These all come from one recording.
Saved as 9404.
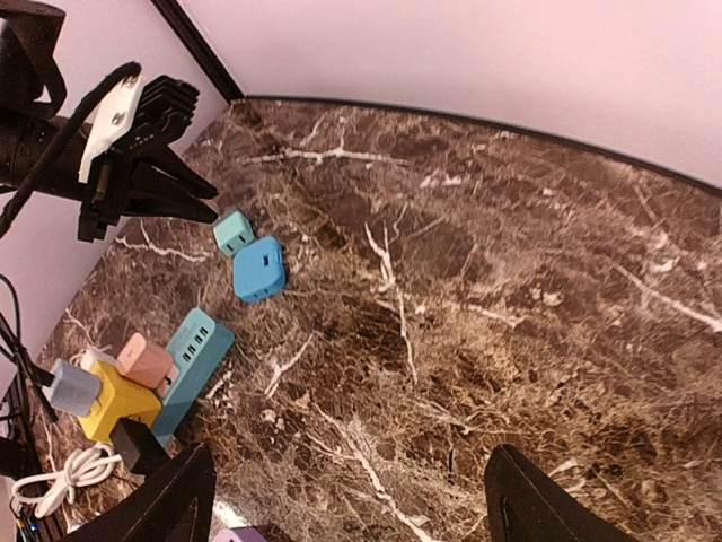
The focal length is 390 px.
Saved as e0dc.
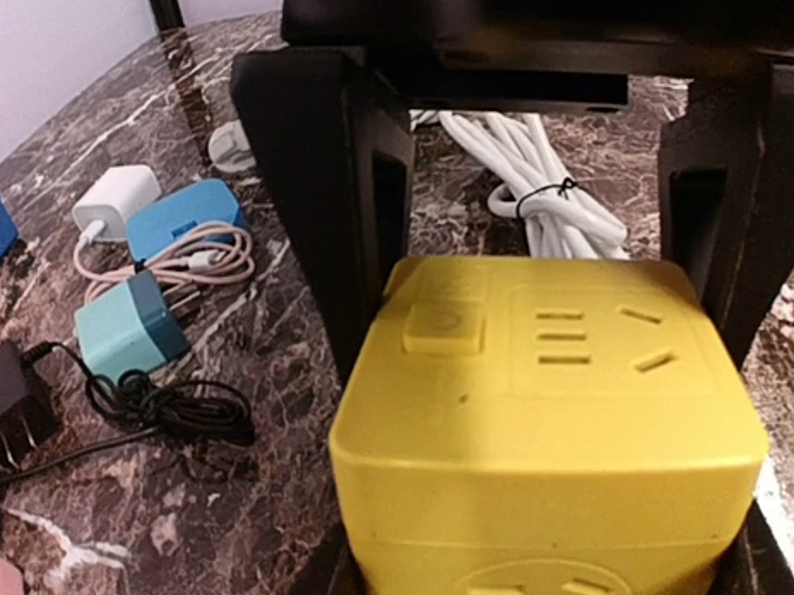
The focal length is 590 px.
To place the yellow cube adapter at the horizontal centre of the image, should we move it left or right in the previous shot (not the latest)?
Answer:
right
